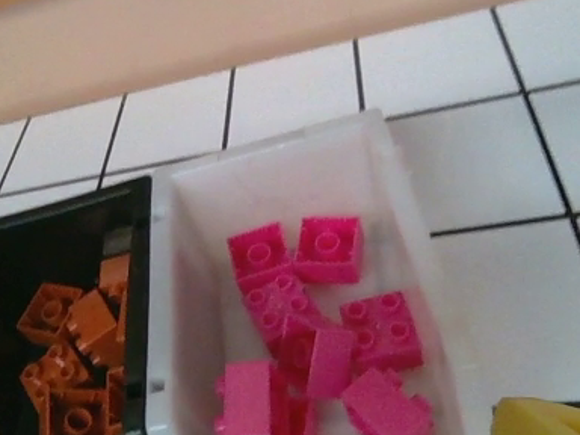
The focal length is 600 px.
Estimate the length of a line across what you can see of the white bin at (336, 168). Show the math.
Real size ~ 11.8 cm
Edges: (146, 400), (450, 316)
Apparent size = sqrt((450 - 146)**2 + (400 - 316)**2) = 315 px
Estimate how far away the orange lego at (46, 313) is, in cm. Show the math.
Real size ~ 3.6 cm
Edges: (31, 341), (62, 286)
Apparent size = sqrt((62 - 31)**2 + (341 - 286)**2) = 63 px
Depth = focal length * real size / apparent size = 600 * 3.6 / 63 = 34.3 cm
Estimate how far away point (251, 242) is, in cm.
33.2
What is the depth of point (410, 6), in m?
0.449
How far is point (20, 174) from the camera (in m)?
0.499
